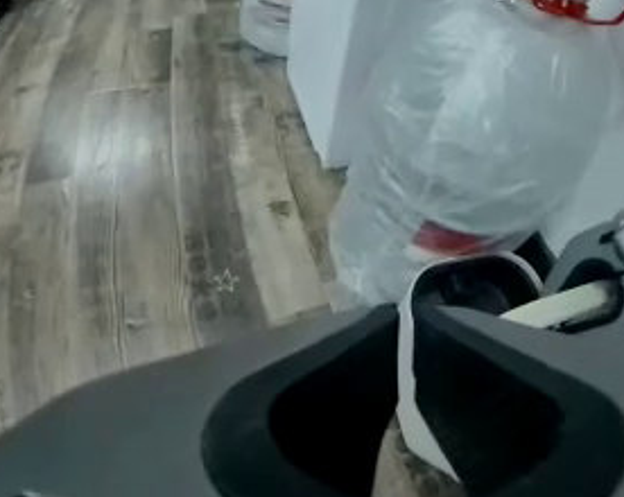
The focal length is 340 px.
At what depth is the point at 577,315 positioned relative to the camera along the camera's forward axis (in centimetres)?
21.7

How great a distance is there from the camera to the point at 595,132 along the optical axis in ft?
0.727

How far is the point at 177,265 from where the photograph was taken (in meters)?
0.572

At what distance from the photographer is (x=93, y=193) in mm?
606

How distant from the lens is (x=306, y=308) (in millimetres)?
559

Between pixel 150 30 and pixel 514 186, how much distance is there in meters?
0.996

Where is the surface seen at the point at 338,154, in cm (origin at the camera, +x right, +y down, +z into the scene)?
(4.4, -16.8, 60.8)

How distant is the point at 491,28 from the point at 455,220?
18.4cm

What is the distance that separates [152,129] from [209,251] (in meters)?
0.299

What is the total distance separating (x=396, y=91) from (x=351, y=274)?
329 mm

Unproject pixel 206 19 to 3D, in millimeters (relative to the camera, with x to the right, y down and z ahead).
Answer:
(-339, -626, 847)

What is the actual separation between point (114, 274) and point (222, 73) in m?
0.503

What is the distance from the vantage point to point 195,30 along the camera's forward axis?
823 mm

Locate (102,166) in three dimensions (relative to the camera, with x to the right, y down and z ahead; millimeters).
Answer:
(-406, -133, 630)

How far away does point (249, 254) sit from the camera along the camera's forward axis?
0.588 metres

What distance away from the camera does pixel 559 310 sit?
219mm

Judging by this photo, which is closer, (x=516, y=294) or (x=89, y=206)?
(x=516, y=294)

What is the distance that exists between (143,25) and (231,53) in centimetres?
29.9

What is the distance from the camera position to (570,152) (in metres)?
0.226

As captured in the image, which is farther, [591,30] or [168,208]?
[168,208]

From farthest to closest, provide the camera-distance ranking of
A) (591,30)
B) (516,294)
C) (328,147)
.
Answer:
(328,147)
(516,294)
(591,30)

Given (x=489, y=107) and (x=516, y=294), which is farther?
(x=516, y=294)

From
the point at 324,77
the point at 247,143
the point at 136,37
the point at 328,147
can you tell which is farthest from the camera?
the point at 136,37
